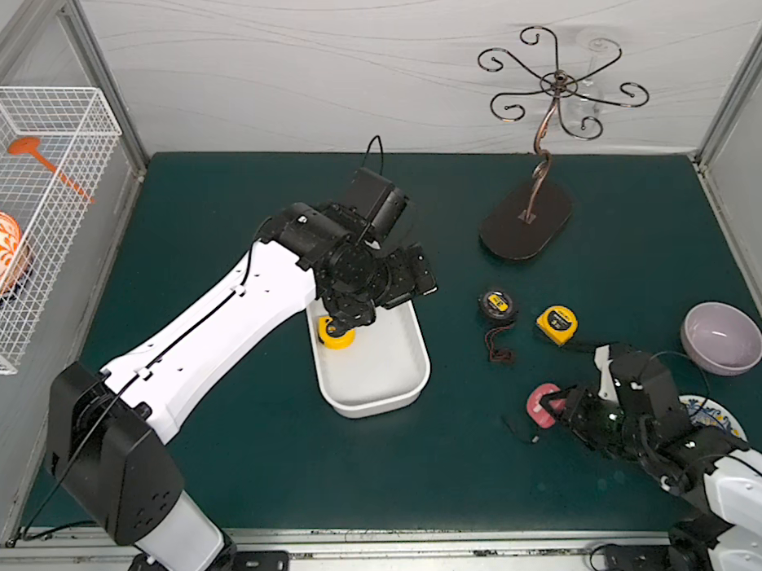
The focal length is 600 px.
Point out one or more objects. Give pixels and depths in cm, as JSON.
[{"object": "black metal jewelry stand", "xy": [526, 224], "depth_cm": 111.0}, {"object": "orange spatula", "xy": [21, 144], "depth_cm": 79.2}]
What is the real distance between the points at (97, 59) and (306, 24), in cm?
37.2
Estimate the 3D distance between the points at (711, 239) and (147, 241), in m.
1.056
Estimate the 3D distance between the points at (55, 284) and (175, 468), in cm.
32.1
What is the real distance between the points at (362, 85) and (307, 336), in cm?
49.0
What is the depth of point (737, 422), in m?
0.834
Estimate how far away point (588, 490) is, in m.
0.824
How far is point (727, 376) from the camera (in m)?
0.891
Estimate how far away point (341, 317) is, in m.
0.711
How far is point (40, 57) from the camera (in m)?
0.932
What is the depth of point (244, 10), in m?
1.006
